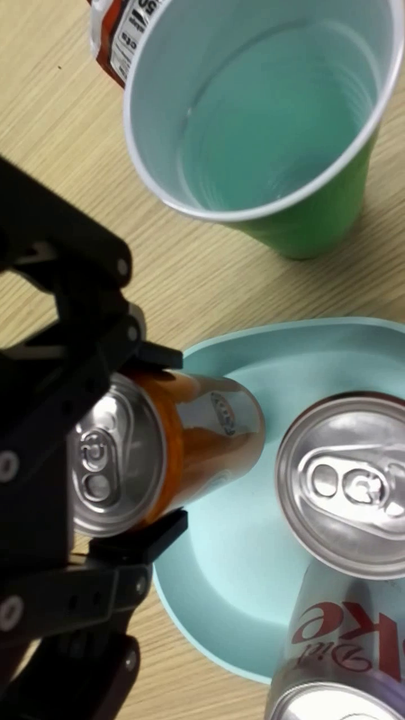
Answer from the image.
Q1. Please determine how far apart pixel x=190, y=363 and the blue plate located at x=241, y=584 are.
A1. 13.9 cm

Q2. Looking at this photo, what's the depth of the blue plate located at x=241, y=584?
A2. 25.1 cm

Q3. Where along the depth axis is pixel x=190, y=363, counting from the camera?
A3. 24.2 cm

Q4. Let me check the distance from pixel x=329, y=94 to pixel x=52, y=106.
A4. 23.9 cm

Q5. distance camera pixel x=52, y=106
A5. 32.0 cm

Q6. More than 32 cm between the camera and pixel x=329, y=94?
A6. no

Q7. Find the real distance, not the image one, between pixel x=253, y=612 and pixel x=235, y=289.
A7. 19.7 cm

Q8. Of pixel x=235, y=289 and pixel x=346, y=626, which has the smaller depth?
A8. pixel x=346, y=626

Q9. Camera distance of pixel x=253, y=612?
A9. 24.7 cm

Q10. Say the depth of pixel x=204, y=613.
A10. 24.5 cm

